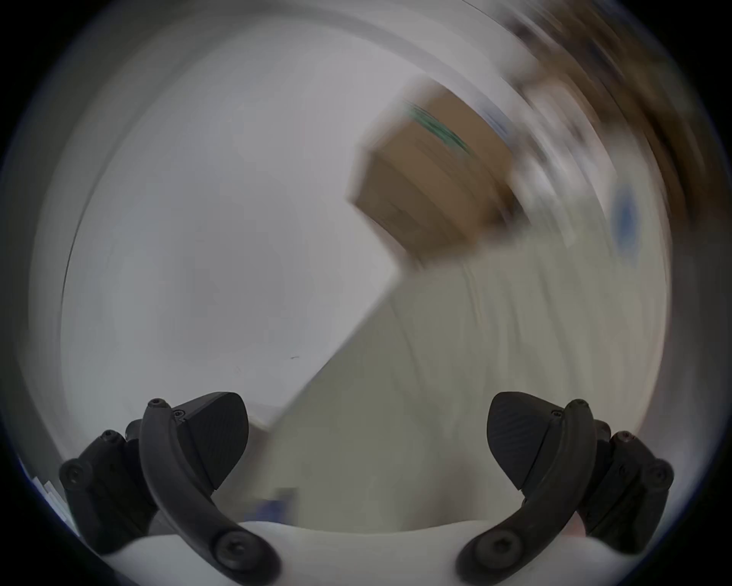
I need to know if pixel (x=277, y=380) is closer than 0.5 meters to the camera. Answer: No
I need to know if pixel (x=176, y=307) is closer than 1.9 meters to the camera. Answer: Yes
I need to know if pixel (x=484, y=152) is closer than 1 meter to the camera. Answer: Yes
